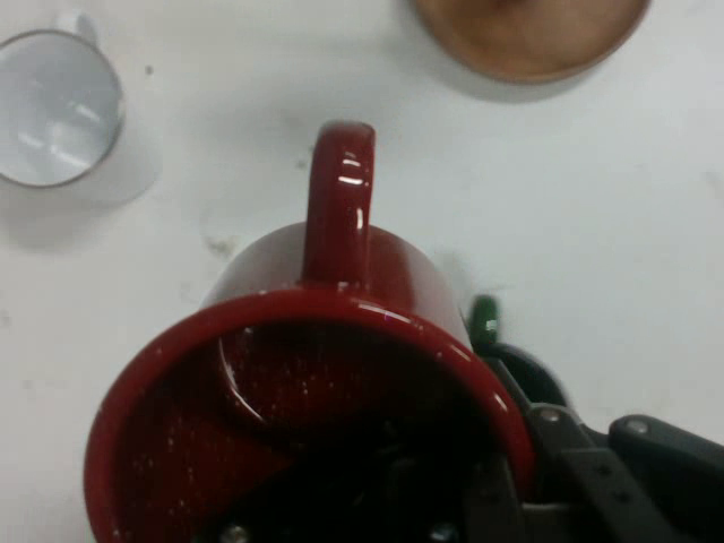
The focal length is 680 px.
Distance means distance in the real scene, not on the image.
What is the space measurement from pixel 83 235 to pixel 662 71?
373 millimetres

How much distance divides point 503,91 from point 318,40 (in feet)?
0.40

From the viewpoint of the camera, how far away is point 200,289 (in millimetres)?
431

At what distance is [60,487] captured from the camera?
431 mm

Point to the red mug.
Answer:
[328,396]

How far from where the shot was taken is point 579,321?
0.41m

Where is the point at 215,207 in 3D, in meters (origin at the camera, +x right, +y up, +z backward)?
(-0.093, 0.040, -0.433)

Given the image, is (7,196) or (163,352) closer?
(163,352)

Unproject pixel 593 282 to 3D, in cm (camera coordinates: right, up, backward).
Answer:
(13.9, -0.7, -41.5)

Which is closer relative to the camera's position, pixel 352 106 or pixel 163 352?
pixel 163 352

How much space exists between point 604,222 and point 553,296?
0.06 metres

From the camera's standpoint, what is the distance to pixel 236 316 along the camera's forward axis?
116 millimetres

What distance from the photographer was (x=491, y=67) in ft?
1.38

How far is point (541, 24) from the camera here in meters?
0.42

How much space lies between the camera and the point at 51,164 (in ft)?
1.42

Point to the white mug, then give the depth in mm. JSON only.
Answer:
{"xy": [57, 112], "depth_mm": 406}

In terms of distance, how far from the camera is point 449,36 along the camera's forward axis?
0.42 metres

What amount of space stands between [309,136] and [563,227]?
0.17 meters
